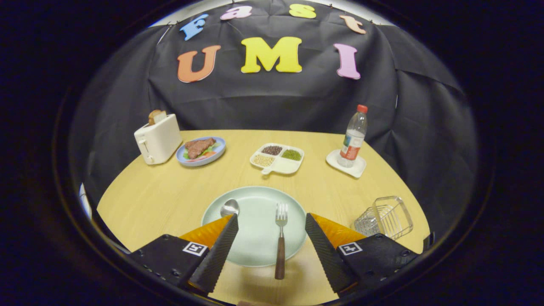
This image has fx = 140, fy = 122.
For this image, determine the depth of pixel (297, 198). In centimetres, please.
30.9 cm
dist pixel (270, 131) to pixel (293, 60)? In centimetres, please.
53.5 cm
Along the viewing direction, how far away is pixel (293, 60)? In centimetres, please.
61.0 cm
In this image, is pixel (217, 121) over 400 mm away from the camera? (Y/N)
Y
